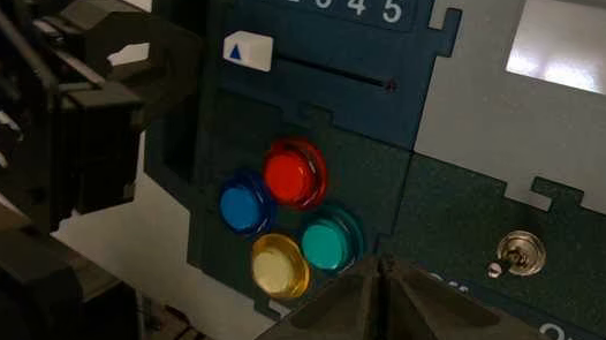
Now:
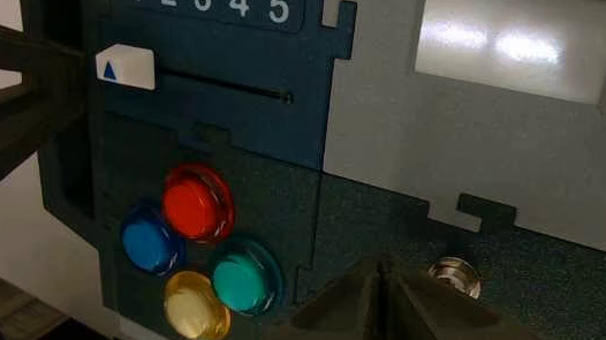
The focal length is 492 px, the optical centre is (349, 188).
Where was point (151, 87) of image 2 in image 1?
[266, 69]
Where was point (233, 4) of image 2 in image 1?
[351, 3]
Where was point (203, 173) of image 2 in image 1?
[303, 147]
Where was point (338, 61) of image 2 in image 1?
[439, 58]
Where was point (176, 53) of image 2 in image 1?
[292, 42]
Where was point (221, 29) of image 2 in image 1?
[337, 24]
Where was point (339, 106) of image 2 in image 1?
[435, 96]
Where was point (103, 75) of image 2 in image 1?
[229, 56]
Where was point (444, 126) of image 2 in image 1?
[527, 118]
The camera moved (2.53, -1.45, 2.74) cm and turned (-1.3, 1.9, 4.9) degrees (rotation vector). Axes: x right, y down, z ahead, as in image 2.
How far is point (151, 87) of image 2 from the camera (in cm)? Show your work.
Same point in image 1: (266, 69)
Lens distortion: small
Without the rotation = (266, 69) rotated by (1.3, -1.9, -4.9) degrees = (238, 65)
Parallax in x = 238 - 151 = 87 px
Pixels from centre = 238 - 349 = -111 px
Depth = (focal length * move right - pixels from centre * move ahead) / parallax = (492 * 2.53 - (-111) * 2.74) / 87 = (1244.76 - (-304.14)) / 87 = 1548.9 / 87 = 17.8 cm
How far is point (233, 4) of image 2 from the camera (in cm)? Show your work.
Same point in image 1: (351, 3)
Lens distortion: small
Without the rotation = (351, 3) rotated by (1.3, -1.9, -4.9) degrees = (318, -9)
Parallax in x = 318 - 233 = 85 px
Pixels from centre = 318 - 349 = -31 px
Depth = (focal length * move right - pixels from centre * move ahead) / parallax = (492 * 2.53 - (-31) * 2.74) / 85 = (1244.76 - (-84.94)) / 85 = 1329.7 / 85 = 15.6 cm
